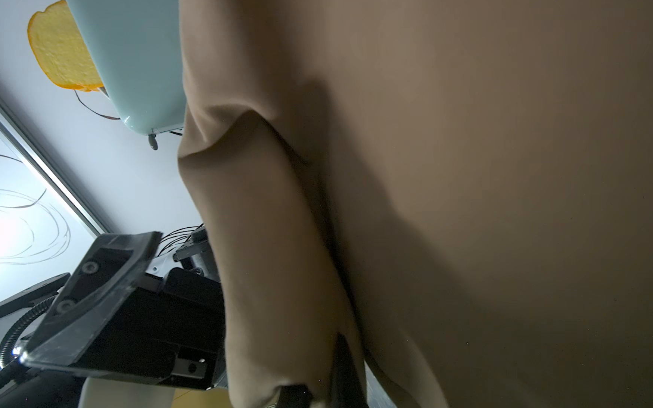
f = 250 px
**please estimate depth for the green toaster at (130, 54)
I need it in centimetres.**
37.5 centimetres

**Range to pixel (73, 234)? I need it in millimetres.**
637 millimetres

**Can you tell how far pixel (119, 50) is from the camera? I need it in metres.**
0.369 metres

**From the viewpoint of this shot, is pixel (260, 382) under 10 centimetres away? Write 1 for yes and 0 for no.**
1

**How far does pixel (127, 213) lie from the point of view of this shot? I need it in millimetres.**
674 millimetres

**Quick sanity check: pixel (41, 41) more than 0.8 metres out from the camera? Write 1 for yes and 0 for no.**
0

